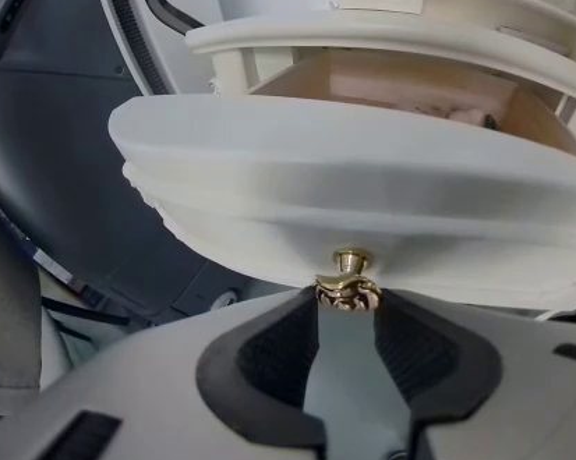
- Measure how far the small brass knob at (349, 265) and point (179, 28) are from each other. (in centimetres) Return JSON.
- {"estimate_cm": 54.6}
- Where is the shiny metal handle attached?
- It is on the front of the white drawer.
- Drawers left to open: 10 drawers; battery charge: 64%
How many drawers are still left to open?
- 10 drawers
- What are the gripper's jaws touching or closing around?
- They are at the gold-coloured handle on the front of the drawer.
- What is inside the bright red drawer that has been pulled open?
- The open drawer is white, not red.
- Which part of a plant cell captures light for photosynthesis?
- The chloroplast
